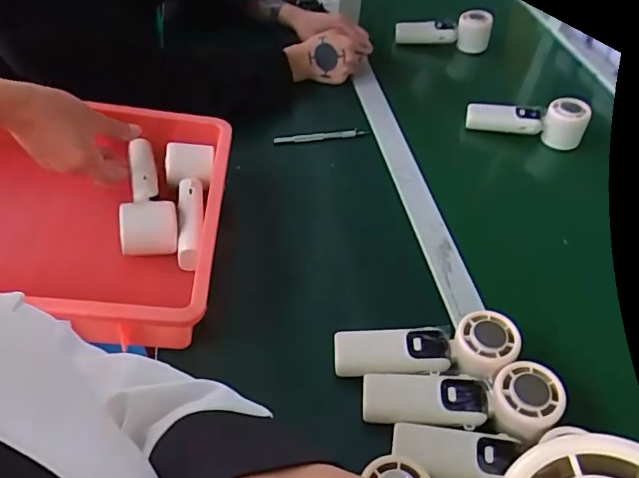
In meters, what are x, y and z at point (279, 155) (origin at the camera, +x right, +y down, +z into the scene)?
(-0.055, -0.116, 0.725)

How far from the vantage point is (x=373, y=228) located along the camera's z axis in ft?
2.268

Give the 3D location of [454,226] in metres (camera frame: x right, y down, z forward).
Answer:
(0.233, -0.022, 0.905)

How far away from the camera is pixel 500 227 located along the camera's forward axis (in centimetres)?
89.2

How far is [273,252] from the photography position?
0.693 meters

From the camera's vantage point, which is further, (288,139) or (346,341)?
(288,139)

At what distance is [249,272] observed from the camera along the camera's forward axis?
67.4cm

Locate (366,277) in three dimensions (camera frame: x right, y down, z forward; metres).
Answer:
(0.060, 0.049, 0.673)

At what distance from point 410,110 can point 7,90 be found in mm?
777

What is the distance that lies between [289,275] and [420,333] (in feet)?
0.776

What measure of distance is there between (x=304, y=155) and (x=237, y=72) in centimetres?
15.6

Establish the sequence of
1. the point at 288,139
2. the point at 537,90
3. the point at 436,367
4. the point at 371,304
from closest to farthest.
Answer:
the point at 436,367
the point at 371,304
the point at 288,139
the point at 537,90

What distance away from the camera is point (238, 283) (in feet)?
2.202

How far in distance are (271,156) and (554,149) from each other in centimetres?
42.2

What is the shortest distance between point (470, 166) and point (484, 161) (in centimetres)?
2.2

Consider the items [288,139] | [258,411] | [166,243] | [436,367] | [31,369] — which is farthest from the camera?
[288,139]

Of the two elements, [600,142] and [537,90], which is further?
[537,90]

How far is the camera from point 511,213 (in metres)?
0.862

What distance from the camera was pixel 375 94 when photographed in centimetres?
80.6

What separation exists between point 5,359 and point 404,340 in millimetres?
384

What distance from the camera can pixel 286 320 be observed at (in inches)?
26.28

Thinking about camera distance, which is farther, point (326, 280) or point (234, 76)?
point (234, 76)

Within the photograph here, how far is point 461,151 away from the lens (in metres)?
0.803
